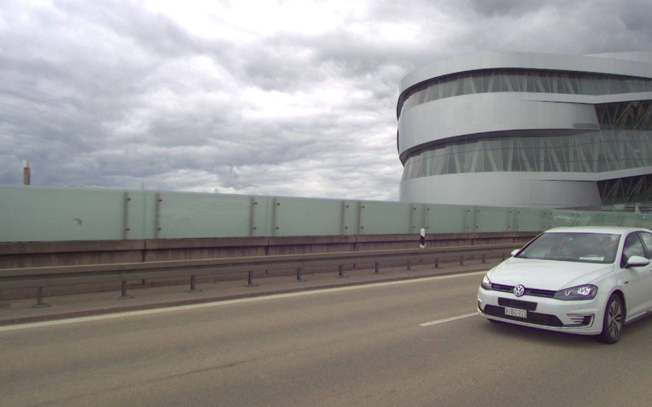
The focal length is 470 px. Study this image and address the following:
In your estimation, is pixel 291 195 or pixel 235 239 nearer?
pixel 235 239

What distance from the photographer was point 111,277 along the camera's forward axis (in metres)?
8.34

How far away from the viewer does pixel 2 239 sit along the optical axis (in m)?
8.51

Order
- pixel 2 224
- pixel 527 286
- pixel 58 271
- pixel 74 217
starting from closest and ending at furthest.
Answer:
pixel 527 286 < pixel 58 271 < pixel 2 224 < pixel 74 217

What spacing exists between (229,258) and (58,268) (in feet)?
9.97

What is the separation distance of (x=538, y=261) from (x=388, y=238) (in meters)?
8.07

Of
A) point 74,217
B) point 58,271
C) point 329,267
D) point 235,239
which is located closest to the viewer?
point 58,271

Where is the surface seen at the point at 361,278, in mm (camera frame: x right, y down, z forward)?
(877, 1760, 11291)

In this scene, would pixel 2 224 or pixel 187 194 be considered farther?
pixel 187 194

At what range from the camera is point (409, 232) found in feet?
49.2

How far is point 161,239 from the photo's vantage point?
33.1 ft

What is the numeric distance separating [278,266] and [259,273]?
4.52ft

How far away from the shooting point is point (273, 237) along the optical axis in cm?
1181

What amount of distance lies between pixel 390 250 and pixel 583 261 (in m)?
6.75

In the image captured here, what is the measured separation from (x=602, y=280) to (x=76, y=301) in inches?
318

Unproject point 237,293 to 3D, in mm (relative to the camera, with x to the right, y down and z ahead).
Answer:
(-1738, 1723, 9218)

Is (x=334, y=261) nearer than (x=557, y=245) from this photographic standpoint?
No

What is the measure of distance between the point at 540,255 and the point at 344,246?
280 inches

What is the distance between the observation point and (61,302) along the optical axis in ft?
26.0

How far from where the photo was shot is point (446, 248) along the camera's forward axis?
14277 millimetres

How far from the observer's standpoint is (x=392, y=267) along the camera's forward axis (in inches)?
538

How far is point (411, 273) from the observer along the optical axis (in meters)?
12.4

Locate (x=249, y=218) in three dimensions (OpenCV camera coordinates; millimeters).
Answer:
(-1890, 360, 11558)
